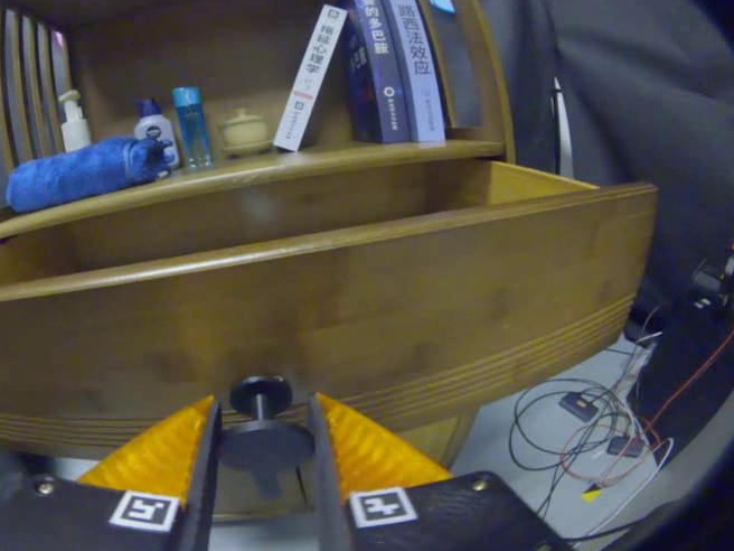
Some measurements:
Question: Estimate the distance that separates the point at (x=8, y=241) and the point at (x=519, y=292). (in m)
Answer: That's roughly 0.421 m.

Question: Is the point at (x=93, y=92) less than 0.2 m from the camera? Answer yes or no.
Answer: no

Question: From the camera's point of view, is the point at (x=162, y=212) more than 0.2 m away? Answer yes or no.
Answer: yes

